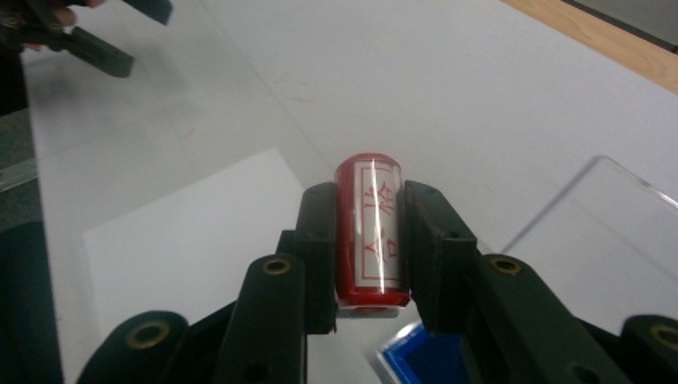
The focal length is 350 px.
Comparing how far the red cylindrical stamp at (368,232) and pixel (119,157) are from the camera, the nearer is the red cylindrical stamp at (368,232).
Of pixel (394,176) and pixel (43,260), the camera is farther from pixel (43,260).
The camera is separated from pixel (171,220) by 24.4 centimetres.
